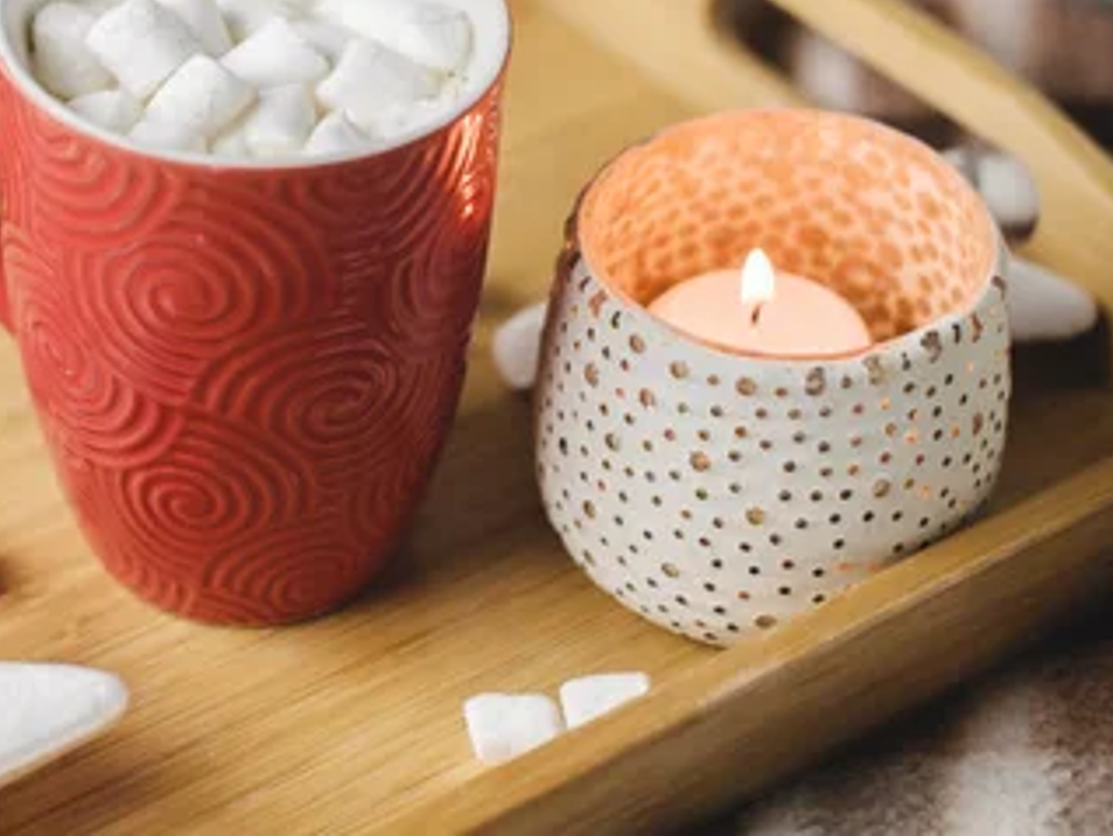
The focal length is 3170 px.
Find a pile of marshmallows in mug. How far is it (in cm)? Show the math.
Location: (253, 57)
Edge pixels: (29, 47), (463, 64)
Size in the image = sqrt((463 - 29)**2 + (64 - 47)**2) = 434 px
Real size ~ 7.3 cm
Distance from the camera = focal length * real size / size in the image = 3170 * 7.3 / 434 = 53.3 cm
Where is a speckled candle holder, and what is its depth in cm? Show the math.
Location: (761, 428)
Edge pixels: (649, 617), (887, 134)
Size in the image = sqrt((887 - 649)**2 + (617 - 134)**2) = 538 px
Real size ~ 9.4 cm
Distance from the camera = focal length * real size / size in the image = 3170 * 9.4 / 538 = 55.4 cm
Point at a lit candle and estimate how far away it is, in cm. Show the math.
Location: (764, 313)
Edge pixels: (656, 299), (866, 330)
Size in the image = sqrt((866 - 656)**2 + (330 - 299)**2) = 212 px
Real size ~ 3.9 cm
Distance from the camera = focal length * real size / size in the image = 3170 * 3.9 / 212 = 58.3 cm
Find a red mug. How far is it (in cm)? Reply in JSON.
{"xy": [211, 264], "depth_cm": 51.9}
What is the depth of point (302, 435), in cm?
54.5
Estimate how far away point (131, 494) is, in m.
0.563
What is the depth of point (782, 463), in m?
0.536
